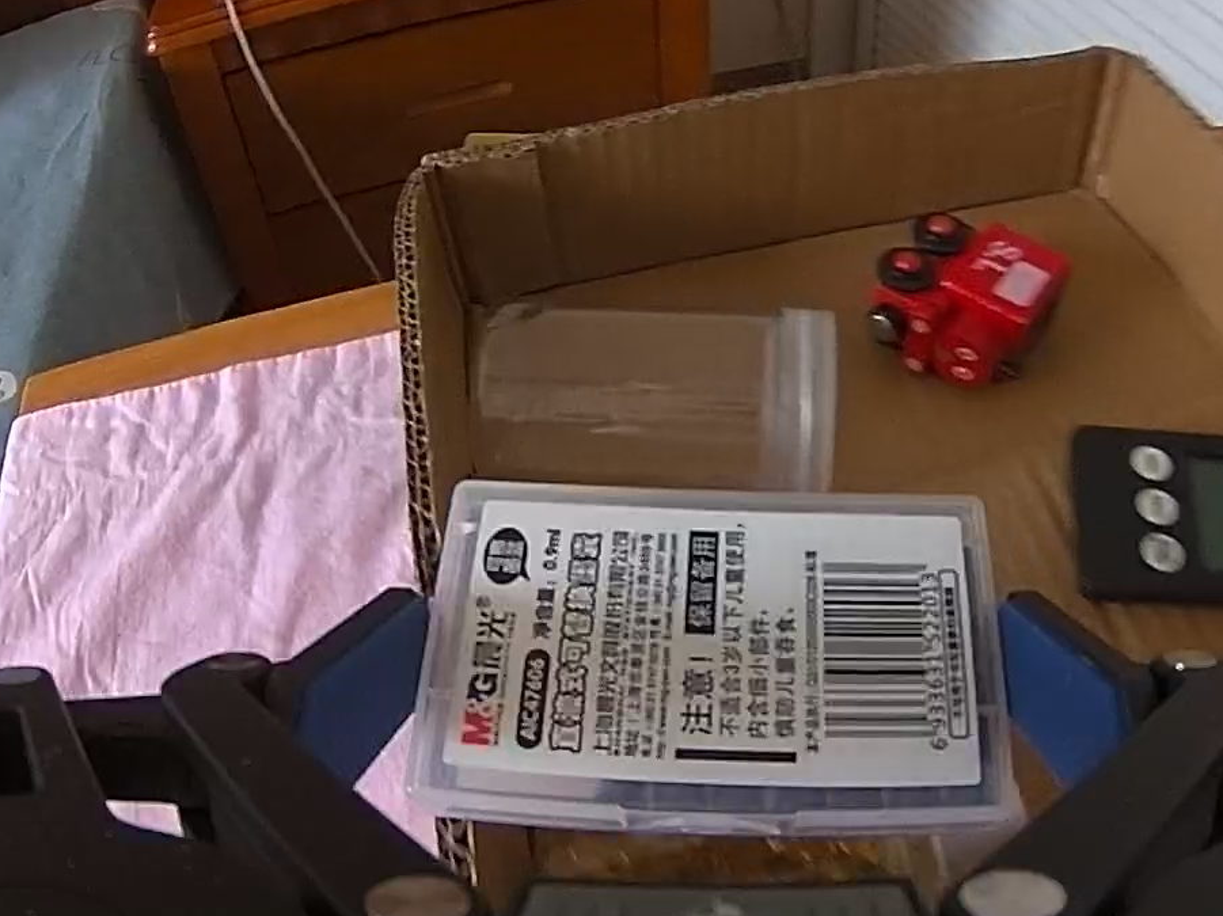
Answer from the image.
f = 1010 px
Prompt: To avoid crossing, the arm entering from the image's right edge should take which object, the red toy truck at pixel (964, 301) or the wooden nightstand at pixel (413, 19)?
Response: The red toy truck.

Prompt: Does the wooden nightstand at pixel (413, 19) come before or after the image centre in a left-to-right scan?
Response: Before.

